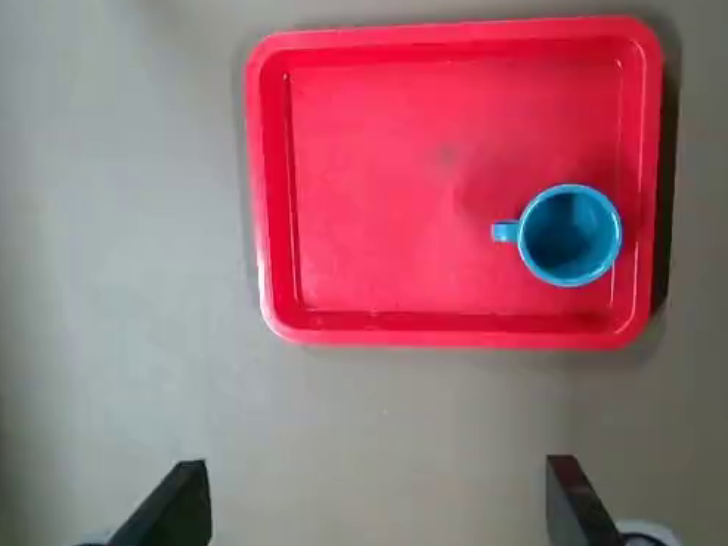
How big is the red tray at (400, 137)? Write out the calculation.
Real size: about 33.1 cm
Opposite edges: (253, 182), (654, 182)
Size in the image = 654 - 253 = 401 px
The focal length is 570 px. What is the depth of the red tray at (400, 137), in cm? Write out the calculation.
Depth = focal length * real size / size in the image = 570 * 33.1 / 401 = 47.0 cm
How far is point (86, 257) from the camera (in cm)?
55.5
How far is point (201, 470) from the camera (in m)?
0.14
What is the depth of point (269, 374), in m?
0.55
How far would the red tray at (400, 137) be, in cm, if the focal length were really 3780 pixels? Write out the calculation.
Depth = focal length * real size / size in the image = 3780 * 33.1 / 401 = 312.0 cm
